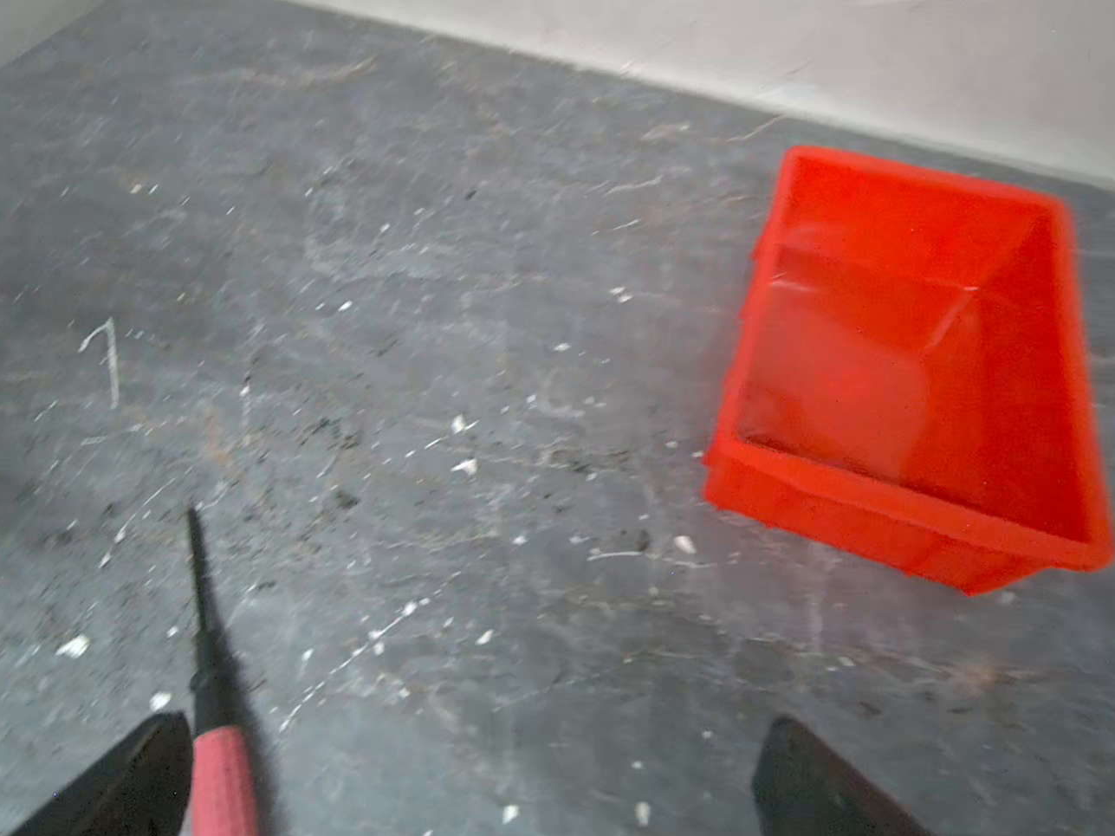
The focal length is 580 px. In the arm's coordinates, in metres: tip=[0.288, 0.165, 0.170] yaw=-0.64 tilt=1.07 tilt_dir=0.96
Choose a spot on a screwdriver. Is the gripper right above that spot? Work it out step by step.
Screwdriver: at (223, 786)
Spot straight below the gripper: (500, 794)
Gap right in the picture ≈ -0.105 m
Gap up in the picture ≈ 0.003 m
Picture right, in the arm's axes = (cos(yaw), sin(yaw)) = (cos(-0.64), sin(-0.64)) = (0.802, -0.597)
Picture up, in the arm's axes = (-sin(yaw), cos(yaw)) = (0.597, 0.802)
Move = gap right × picture right + gap up × picture up = -0.105 × (0.802, -0.597) + 0.003 × (0.597, 0.802) = (-0.082, 0.065) m
Target = tip + move = (0.288, 0.165) + (-0.082, 0.065) = (0.206, 0.230) m
Distance to move = √((-0.082)² + 0.065²) = 0.105 m
Lined up (within 0.02 m)? 0.105 ≥ 0.02, so no
